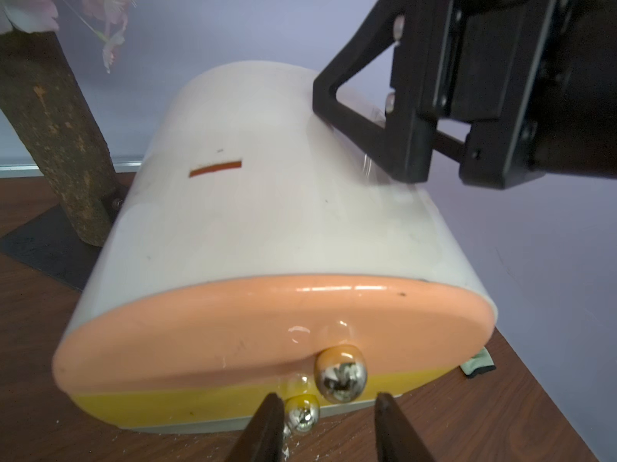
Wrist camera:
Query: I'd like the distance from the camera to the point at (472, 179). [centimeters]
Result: I'd estimate 8.3 cm.
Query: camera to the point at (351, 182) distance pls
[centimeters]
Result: I'd estimate 11.5 cm.
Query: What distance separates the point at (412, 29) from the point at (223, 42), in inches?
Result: The distance is about 15.6 in.
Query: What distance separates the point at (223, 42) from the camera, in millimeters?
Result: Approximately 392 mm.
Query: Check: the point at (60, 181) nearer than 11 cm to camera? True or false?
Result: False.
